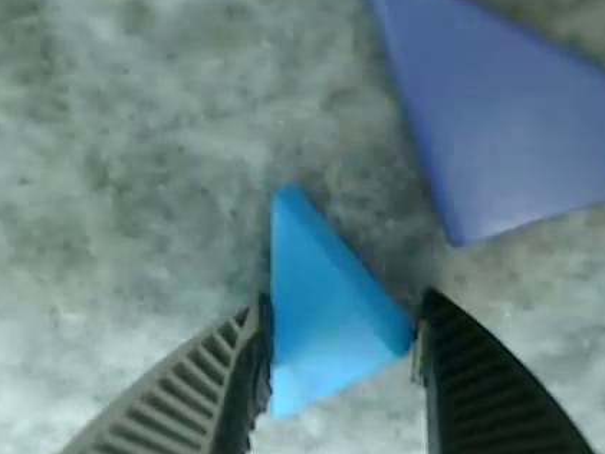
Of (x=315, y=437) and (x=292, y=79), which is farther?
(x=315, y=437)

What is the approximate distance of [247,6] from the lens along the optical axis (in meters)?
0.096

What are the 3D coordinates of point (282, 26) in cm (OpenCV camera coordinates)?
(-0.3, -3.0, 9.8)

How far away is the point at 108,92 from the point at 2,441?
0.247 ft

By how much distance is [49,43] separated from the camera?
9.8 cm

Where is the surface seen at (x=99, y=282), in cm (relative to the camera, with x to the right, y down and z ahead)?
(-3.5, 1.0, 11.6)

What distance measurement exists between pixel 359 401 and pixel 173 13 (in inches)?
3.12

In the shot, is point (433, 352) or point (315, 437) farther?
point (315, 437)

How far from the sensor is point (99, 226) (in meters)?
0.111

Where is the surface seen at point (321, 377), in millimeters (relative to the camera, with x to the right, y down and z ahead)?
(3, 27, 116)

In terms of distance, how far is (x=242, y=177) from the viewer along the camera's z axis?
0.353 ft

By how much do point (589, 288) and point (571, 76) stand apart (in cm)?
4.5

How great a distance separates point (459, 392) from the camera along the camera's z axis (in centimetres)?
9.6

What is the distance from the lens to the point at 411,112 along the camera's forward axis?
0.096 meters

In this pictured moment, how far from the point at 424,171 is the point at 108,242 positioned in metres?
0.055

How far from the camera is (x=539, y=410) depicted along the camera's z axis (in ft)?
0.301

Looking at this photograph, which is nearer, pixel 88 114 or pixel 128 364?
pixel 88 114

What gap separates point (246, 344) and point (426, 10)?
0.192 ft

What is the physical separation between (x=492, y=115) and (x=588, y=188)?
20 mm

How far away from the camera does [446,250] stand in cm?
11.4

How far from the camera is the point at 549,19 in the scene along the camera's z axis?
9.7 centimetres
